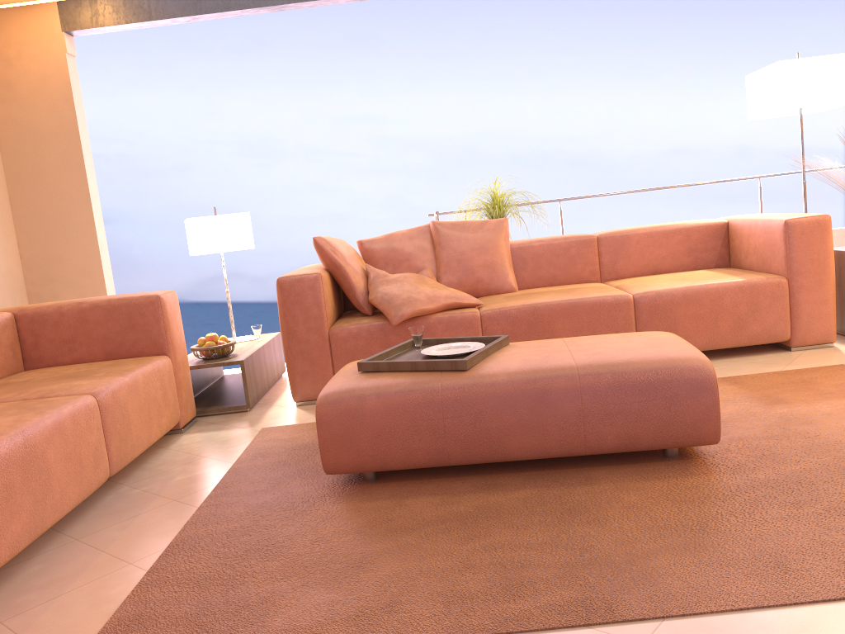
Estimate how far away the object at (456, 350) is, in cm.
271.6
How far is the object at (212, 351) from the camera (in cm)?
384.5
